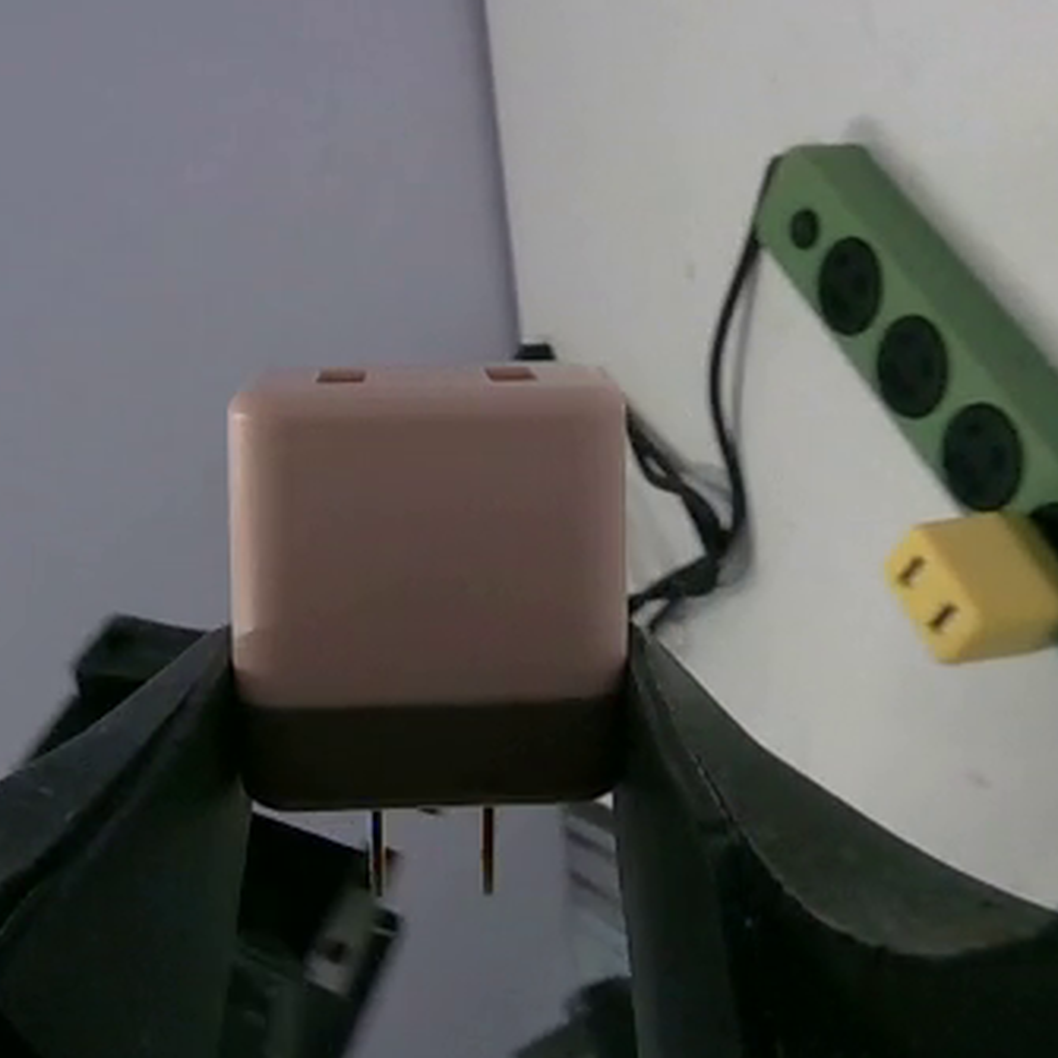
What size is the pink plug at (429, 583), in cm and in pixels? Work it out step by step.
Real size ~ 4.5 cm
Opposite edges: (426, 372), (434, 805)
Apparent size = sqrt((434 - 426)**2 + (805 - 372)**2) = 433 px
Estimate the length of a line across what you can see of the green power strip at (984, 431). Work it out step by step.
Real size ~ 4.9 cm
Opposite edges: (937, 473), (1054, 371)
Apparent size = sqrt((1054 - 937)**2 + (473 - 371)**2) = 155 px
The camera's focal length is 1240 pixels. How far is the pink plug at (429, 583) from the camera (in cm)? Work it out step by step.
Depth = focal length * real size / apparent size = 1240 * 4.5 / 433 = 12.9 cm
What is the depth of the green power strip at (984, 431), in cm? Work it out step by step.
Depth = focal length * real size / apparent size = 1240 * 4.9 / 155 = 39.2 cm
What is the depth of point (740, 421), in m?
0.597
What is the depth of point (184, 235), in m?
0.764
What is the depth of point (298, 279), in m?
0.788
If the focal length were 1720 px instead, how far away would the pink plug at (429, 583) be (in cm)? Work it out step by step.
Depth = focal length * real size / apparent size = 1720 * 4.5 / 433 = 17.9 cm
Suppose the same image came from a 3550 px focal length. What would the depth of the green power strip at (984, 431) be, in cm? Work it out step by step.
Depth = focal length * real size / apparent size = 3550 * 4.9 / 155 = 112.2 cm
